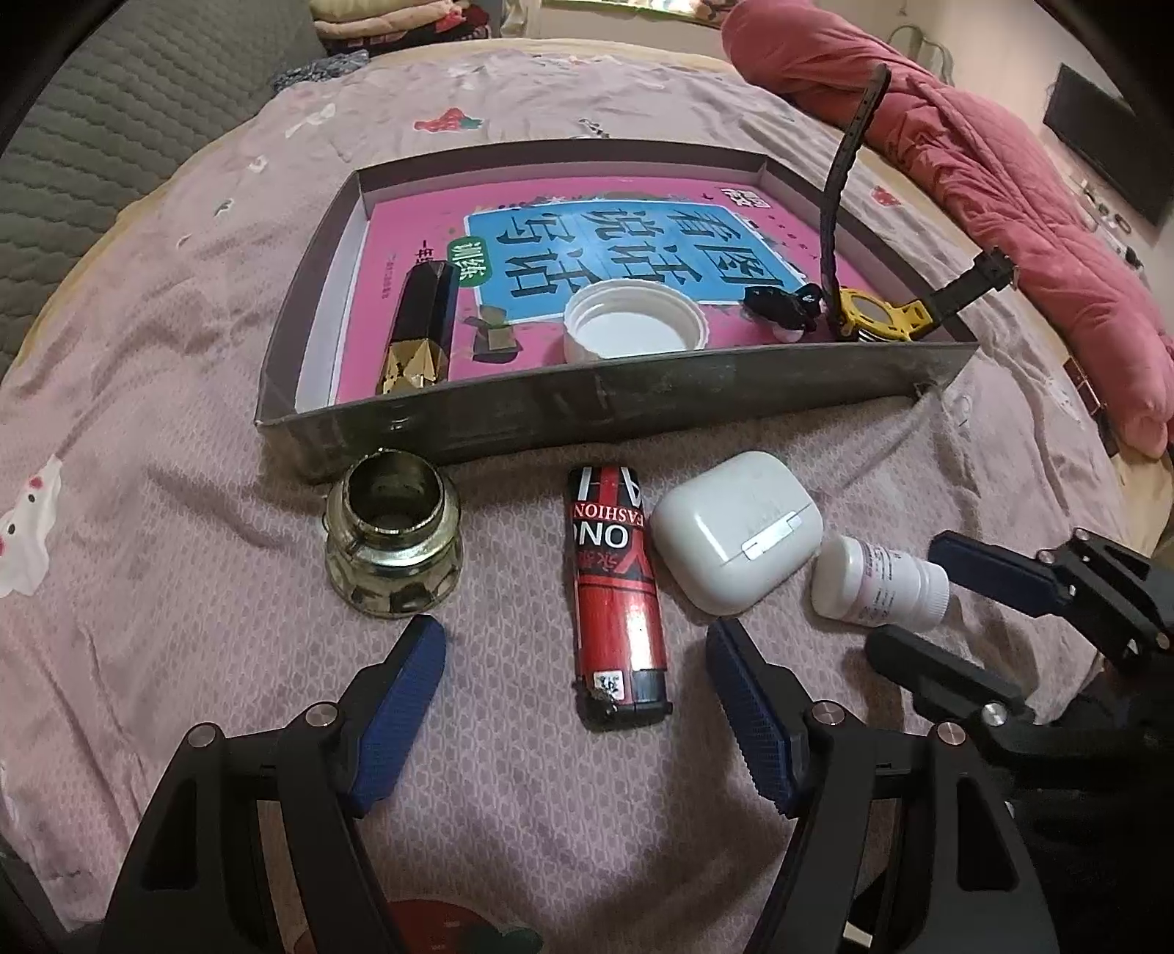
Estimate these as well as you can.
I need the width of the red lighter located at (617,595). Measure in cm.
Just about 2.4 cm.
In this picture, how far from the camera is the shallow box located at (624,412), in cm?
Maybe 13.6 cm.
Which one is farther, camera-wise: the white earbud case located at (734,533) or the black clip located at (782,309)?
It would be the black clip.
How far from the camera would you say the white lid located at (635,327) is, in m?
The camera is 0.152 m from the white lid located at (635,327).
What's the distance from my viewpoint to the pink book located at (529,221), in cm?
Depth: 21.3 cm.
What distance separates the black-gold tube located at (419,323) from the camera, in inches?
About 5.3 in.
